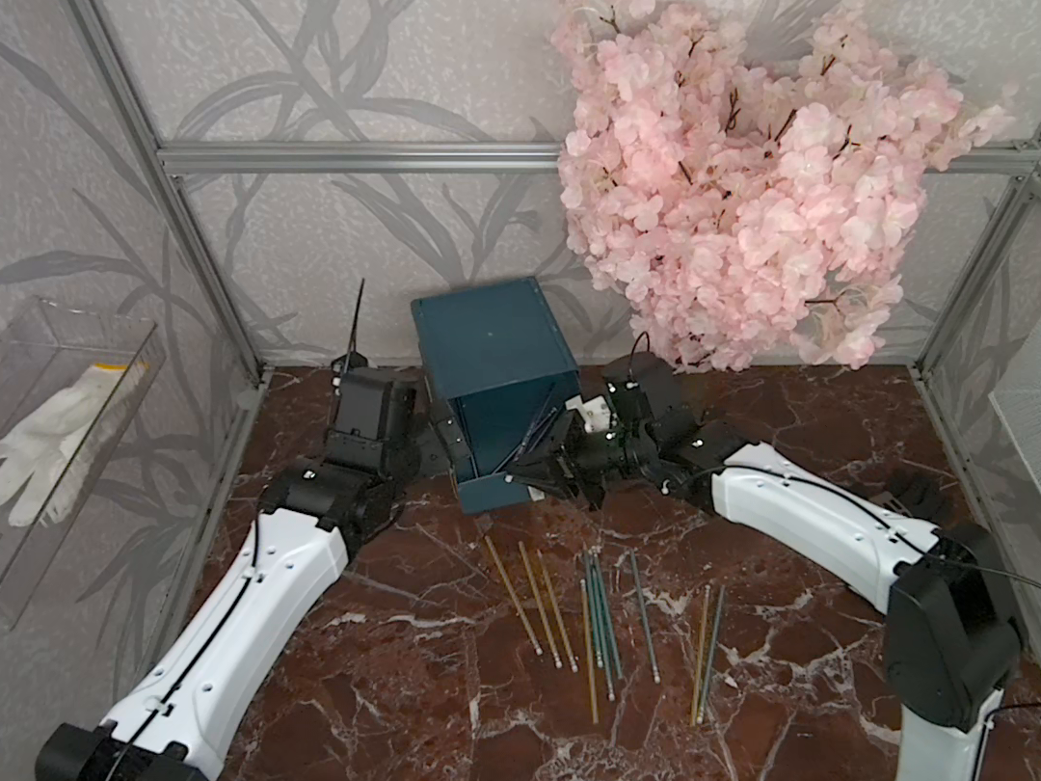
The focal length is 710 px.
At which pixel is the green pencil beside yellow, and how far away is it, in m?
(703, 705), 0.860 m
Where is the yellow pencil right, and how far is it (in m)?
(707, 590), 0.960 m
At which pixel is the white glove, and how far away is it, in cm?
(49, 454), 69.0 cm
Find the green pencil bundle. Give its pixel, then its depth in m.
(601, 609), 0.937 m
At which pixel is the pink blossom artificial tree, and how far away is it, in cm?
(737, 217), 63.5 cm
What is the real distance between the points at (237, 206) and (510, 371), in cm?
49.4
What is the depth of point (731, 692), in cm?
87.3
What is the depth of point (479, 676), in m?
0.887
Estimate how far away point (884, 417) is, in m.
1.164
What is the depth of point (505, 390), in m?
0.910
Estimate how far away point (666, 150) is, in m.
0.722
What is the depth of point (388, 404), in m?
0.604
